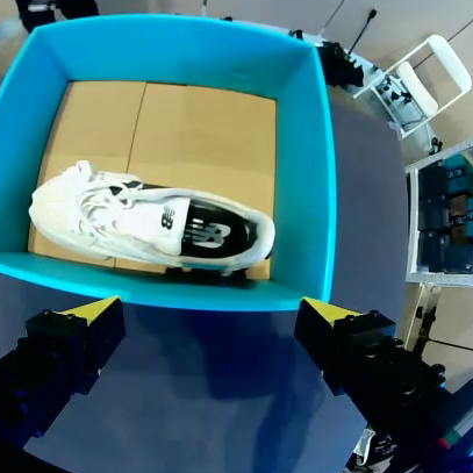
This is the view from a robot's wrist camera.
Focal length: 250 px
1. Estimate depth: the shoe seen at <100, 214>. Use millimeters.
224 mm
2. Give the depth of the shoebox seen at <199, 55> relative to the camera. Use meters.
0.278 m
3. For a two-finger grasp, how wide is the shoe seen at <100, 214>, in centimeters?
7.1 cm
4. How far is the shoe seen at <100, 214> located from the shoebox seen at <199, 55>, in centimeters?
23.7 cm
